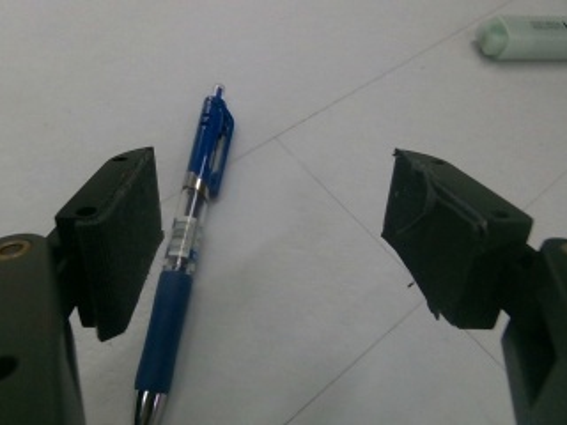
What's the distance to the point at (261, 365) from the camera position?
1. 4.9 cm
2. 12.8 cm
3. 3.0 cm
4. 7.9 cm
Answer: 2
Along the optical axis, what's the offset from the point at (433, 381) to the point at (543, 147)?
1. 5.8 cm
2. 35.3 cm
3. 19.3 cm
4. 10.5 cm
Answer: 1
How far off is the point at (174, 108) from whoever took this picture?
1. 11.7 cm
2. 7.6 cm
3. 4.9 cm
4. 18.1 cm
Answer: 4
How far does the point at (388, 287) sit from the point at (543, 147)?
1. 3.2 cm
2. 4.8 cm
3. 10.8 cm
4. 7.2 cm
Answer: 3
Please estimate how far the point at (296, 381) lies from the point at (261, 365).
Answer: 1.3 cm
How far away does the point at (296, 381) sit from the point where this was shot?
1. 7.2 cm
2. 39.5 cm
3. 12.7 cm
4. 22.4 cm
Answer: 3
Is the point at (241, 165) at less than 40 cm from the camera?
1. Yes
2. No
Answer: 1
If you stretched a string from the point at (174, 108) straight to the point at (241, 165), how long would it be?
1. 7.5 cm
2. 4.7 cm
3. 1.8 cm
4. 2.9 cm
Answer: 2
